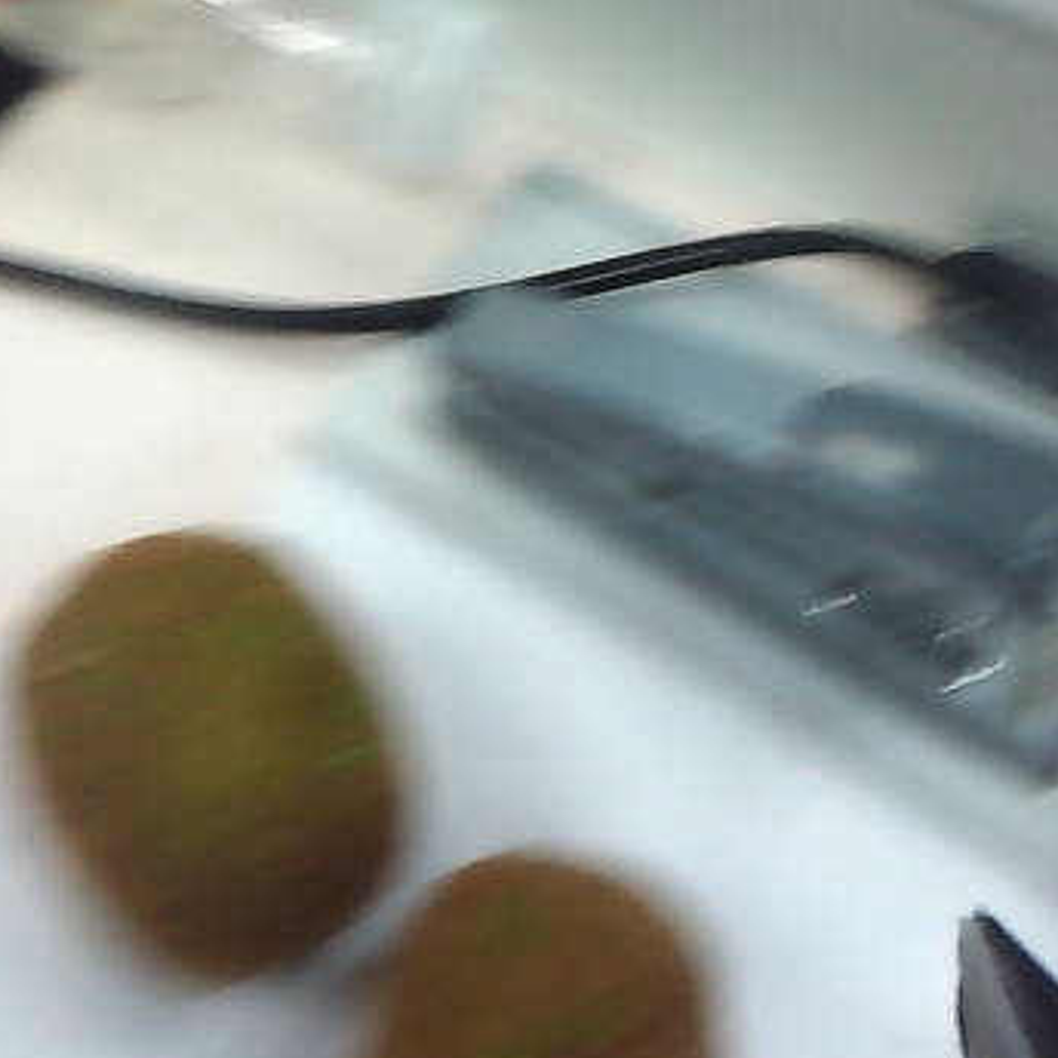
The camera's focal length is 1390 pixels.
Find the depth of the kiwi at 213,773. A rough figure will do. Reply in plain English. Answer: Estimated at 20 cm.
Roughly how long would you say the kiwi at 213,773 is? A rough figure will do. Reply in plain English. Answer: It's about 7 cm long.
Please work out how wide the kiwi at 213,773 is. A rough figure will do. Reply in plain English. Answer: 5 cm wide.
